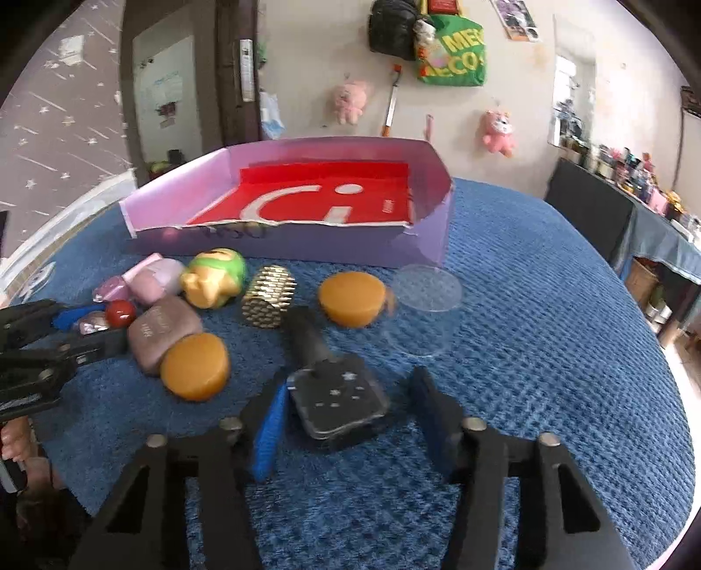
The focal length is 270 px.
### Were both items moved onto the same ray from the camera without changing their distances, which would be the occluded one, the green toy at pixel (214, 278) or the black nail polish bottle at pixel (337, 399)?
the green toy

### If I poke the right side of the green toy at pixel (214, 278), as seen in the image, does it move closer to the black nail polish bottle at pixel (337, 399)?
no

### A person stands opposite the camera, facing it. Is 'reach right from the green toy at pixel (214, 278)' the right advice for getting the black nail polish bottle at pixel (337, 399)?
no

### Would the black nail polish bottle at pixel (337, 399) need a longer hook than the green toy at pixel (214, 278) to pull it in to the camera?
no

